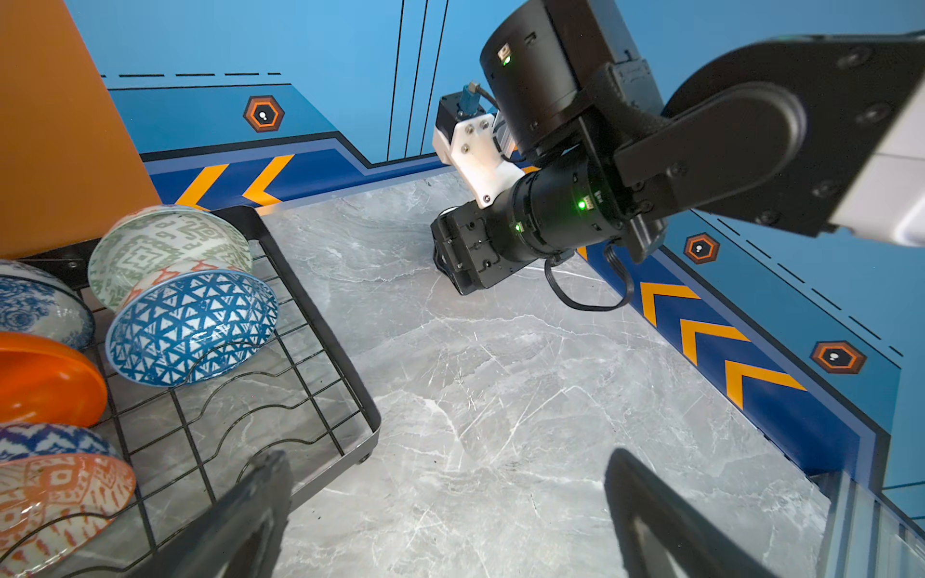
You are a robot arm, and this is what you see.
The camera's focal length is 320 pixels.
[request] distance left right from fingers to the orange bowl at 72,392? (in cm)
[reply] Estimate: 27.7 centimeters left.
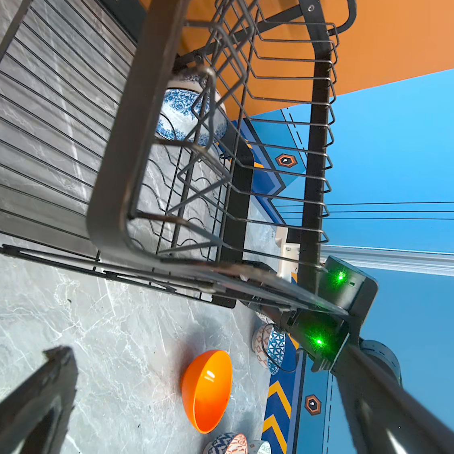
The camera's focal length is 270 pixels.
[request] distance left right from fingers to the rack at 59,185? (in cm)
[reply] Estimate: 16.2 centimeters left.
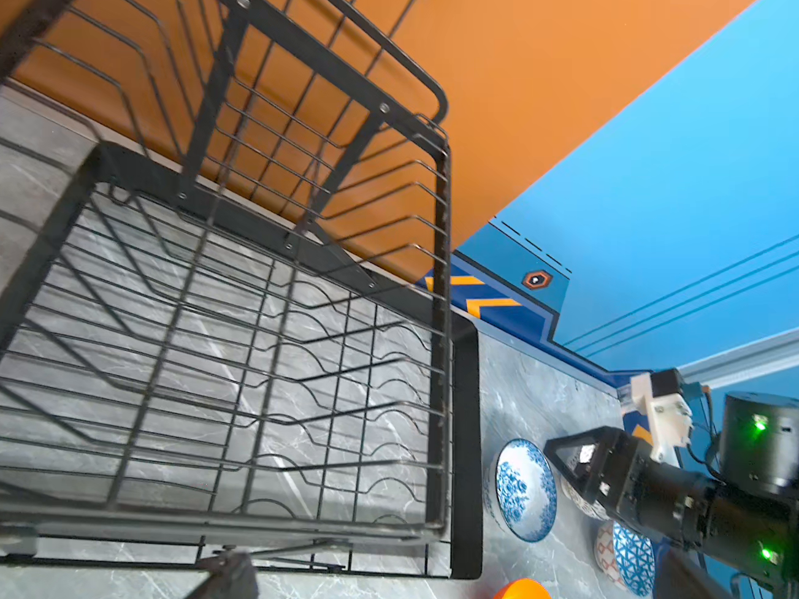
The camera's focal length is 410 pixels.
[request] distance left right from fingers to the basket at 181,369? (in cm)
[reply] Estimate: 24.3 centimeters left.
